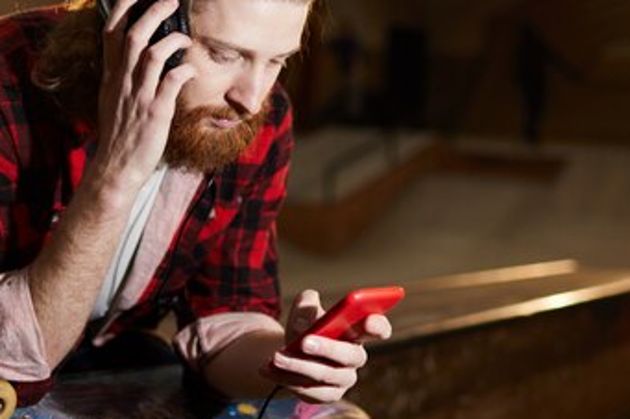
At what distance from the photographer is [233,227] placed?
6.53 feet

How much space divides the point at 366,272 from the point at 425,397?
6.18 m

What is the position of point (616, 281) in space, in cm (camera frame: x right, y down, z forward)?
(133, 32, 445)

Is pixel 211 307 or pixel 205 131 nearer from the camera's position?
pixel 205 131

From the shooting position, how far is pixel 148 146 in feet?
4.84

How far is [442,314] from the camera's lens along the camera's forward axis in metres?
3.17

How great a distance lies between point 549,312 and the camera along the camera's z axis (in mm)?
3547

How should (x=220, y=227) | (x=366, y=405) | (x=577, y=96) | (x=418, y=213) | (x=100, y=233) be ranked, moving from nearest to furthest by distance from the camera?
(x=100, y=233) < (x=220, y=227) < (x=366, y=405) < (x=418, y=213) < (x=577, y=96)

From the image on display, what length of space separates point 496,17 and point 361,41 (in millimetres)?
3405

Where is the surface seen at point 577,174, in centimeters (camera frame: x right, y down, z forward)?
(314, -43, 1191)

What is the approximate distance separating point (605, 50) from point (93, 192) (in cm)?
1936

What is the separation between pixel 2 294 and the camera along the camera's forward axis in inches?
60.5

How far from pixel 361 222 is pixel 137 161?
9363mm

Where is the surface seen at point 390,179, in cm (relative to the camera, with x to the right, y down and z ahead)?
(91, -36, 1179)

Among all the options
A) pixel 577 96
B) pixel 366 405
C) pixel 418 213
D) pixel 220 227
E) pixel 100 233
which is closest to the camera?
pixel 100 233

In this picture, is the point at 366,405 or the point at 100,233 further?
the point at 366,405

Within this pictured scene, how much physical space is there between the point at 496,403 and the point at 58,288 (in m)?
2.06

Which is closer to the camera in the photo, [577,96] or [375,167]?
[375,167]

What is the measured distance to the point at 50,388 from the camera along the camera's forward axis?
1719mm

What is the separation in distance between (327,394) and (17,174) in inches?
25.7

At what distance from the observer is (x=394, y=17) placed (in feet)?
62.1

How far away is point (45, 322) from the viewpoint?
61.1 inches

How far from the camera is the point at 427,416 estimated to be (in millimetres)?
2910
